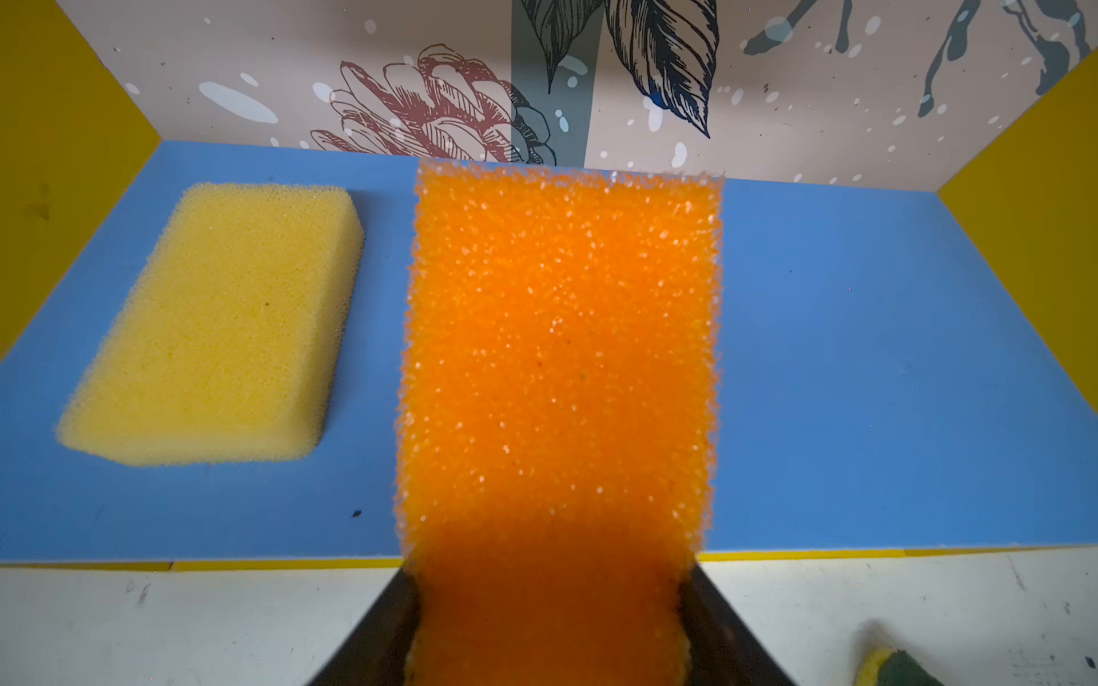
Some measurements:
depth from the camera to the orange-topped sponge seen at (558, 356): 7.8 centimetres
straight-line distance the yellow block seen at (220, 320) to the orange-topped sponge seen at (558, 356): 14.7 centimetres
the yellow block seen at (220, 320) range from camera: 14.9 centimetres
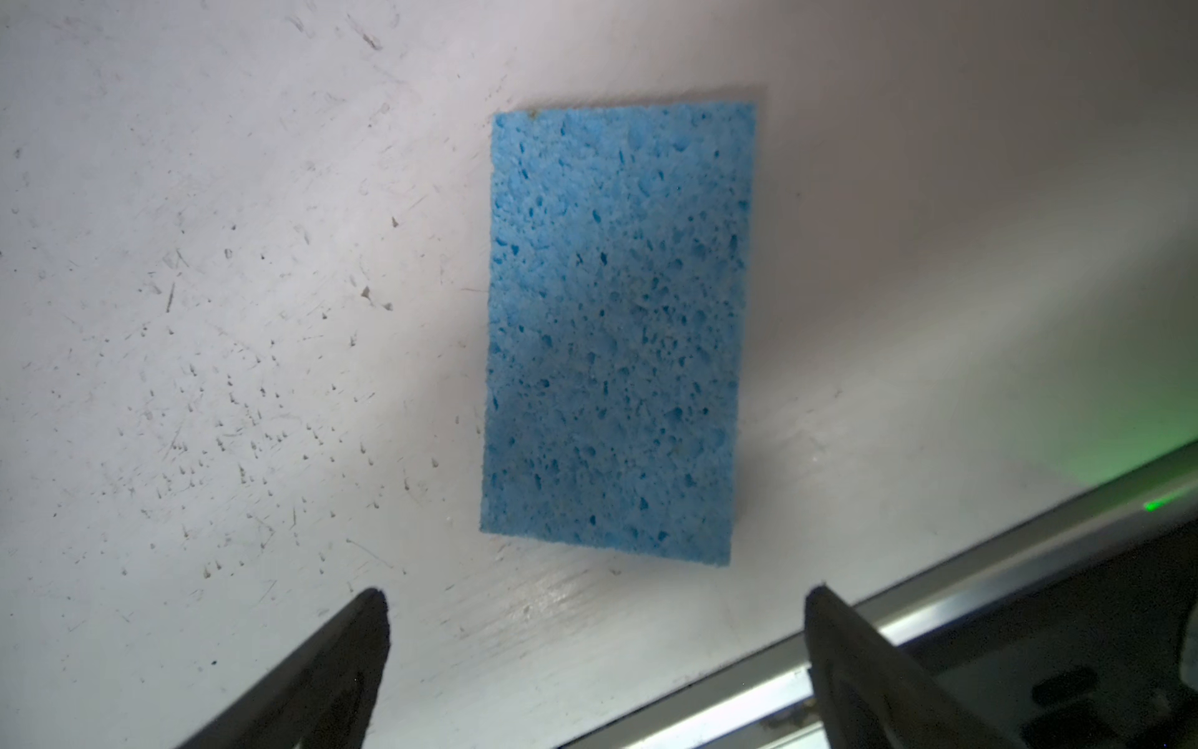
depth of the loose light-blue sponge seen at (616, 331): 11.9 centimetres
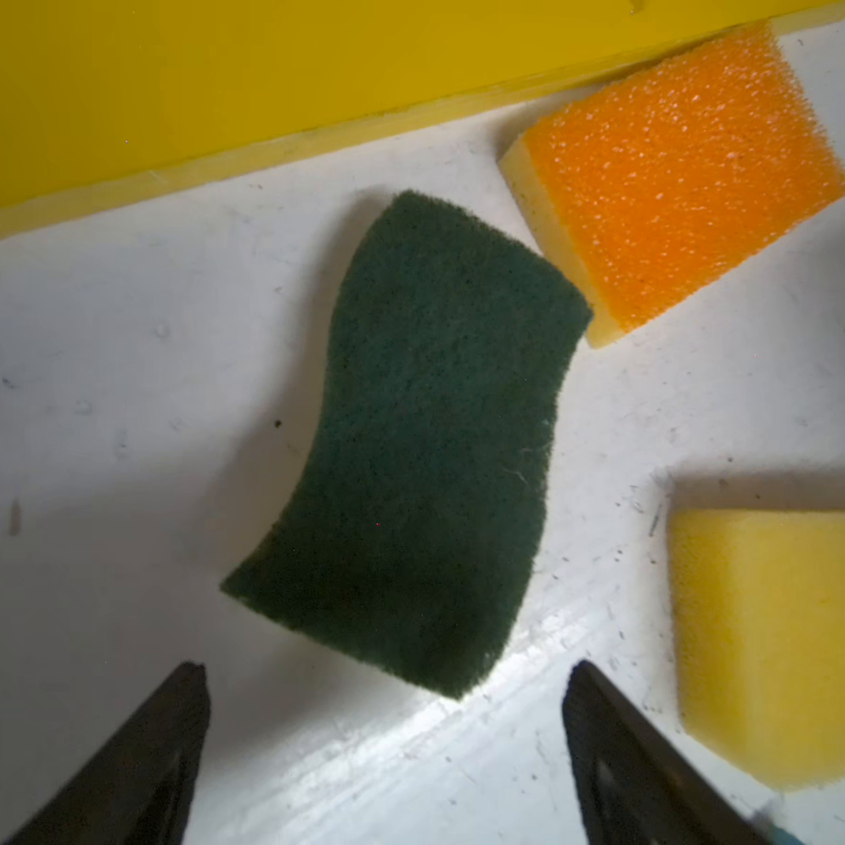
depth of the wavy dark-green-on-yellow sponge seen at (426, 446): 12.2 centimetres
